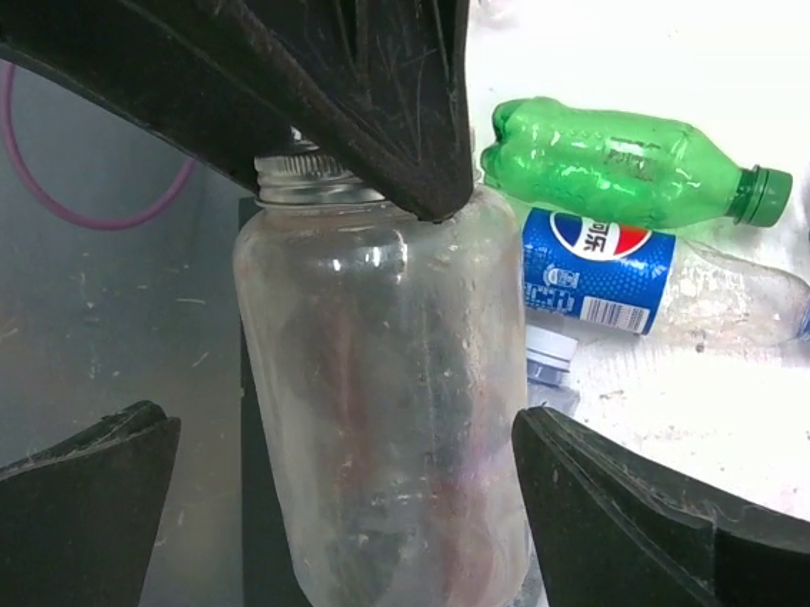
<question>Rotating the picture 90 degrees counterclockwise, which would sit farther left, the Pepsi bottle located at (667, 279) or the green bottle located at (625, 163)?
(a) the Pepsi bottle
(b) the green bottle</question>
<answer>(b) the green bottle</answer>
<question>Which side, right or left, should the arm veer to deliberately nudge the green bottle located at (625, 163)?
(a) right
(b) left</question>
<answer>(a) right</answer>
